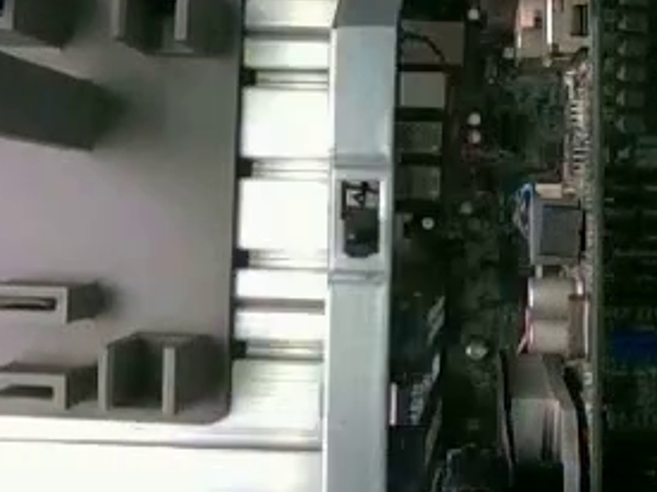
- Let me know the depth of the spot at (629, 426).
- 14.9 inches
- Looking at this photo, what's the depth of the spot at (252, 414)?
- 16.8 inches
- How far is the spot at (651, 197) from me, looking through this camera?
- 14.6 inches
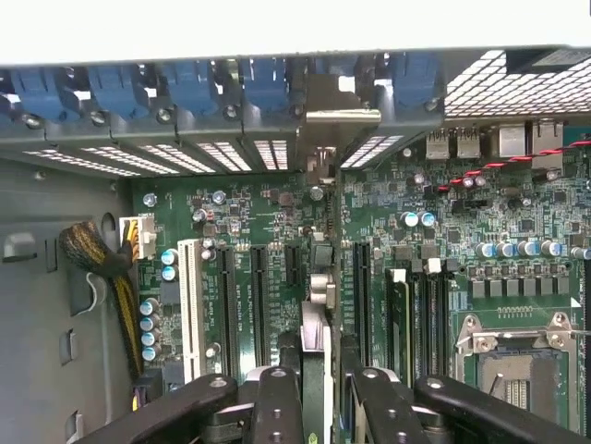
- Let me know the depth of the green motherboard seen at (517, 223).
- 8.7 inches
- Looking at this photo, what's the depth of the spot at (446, 385)?
- 4.0 inches
- How far is the spot at (388, 130) from me, looking through this camera?
- 4.7 inches
